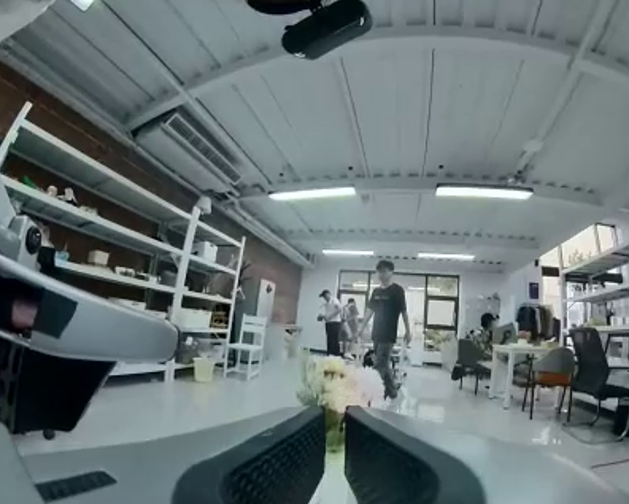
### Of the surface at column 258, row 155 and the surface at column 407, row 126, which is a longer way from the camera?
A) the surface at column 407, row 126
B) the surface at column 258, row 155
B)

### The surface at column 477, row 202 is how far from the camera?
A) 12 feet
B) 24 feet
A)

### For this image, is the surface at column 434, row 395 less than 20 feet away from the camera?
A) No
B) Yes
B)

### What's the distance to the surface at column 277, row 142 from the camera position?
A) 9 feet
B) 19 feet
A)

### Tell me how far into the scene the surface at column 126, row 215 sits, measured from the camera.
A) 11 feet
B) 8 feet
B)

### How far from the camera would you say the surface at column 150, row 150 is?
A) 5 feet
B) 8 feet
B)

